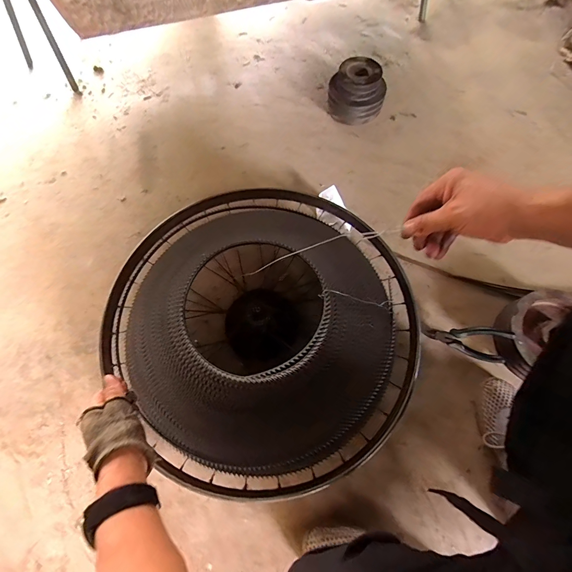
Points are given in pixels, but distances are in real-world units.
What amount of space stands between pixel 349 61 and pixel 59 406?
42.18 inches

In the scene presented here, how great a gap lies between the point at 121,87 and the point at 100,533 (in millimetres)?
1134

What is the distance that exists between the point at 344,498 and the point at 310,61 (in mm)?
1175

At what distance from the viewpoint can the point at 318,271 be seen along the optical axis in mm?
564

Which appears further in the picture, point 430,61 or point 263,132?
point 430,61

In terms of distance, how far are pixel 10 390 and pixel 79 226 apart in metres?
0.39

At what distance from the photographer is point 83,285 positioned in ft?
2.46

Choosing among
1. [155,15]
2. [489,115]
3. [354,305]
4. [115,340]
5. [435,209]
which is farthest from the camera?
[489,115]

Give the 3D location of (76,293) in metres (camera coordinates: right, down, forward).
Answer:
(-0.482, 0.017, 0.744)

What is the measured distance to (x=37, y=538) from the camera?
1.873 feet

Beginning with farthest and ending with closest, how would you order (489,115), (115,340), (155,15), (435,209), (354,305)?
1. (489,115)
2. (155,15)
3. (115,340)
4. (354,305)
5. (435,209)

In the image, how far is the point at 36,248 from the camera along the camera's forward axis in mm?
781

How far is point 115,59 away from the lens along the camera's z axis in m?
1.04

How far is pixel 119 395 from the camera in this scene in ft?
1.38

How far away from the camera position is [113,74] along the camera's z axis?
102.2cm

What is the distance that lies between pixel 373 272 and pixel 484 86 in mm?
739

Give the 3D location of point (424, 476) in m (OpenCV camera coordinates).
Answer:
(0.260, 0.357, 0.607)

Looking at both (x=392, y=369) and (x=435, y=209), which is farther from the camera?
(x=392, y=369)

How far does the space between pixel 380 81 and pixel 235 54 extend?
0.49 meters

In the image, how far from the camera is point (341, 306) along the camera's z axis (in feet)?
1.81

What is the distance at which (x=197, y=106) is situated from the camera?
3.115ft

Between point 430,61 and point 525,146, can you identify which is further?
point 430,61

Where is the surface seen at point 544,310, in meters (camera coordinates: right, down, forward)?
(0.547, 0.053, 0.685)
